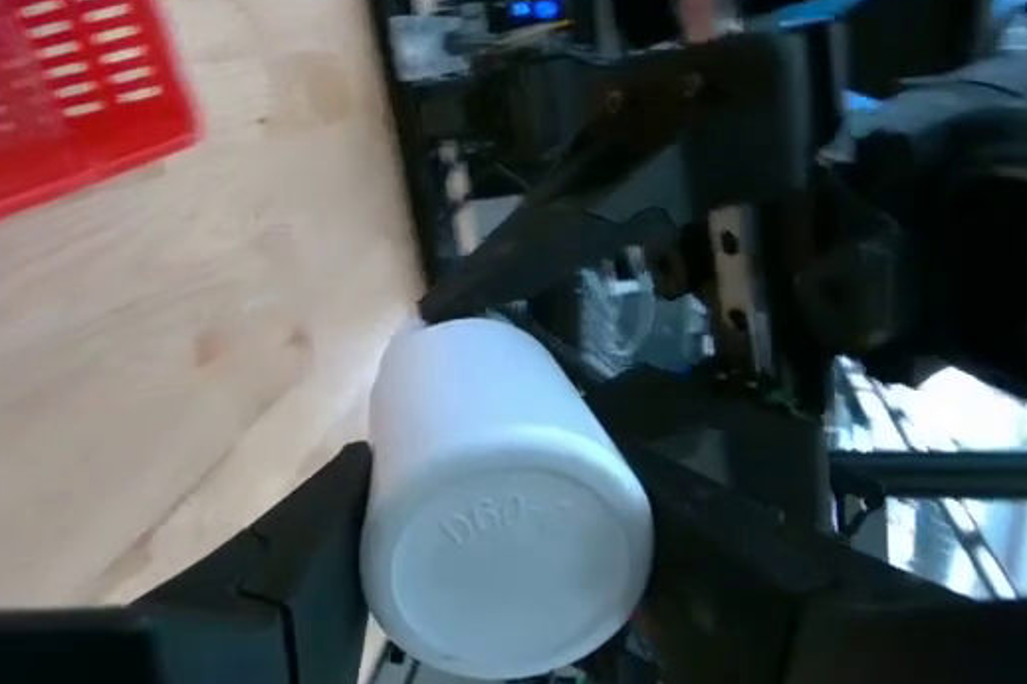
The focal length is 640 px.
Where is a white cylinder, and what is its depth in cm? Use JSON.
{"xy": [508, 520], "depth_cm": 8.3}
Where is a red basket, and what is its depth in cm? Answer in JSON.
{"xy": [62, 46], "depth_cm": 23.4}
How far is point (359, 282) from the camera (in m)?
0.489
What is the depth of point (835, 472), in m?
0.579
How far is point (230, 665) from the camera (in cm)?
4.7
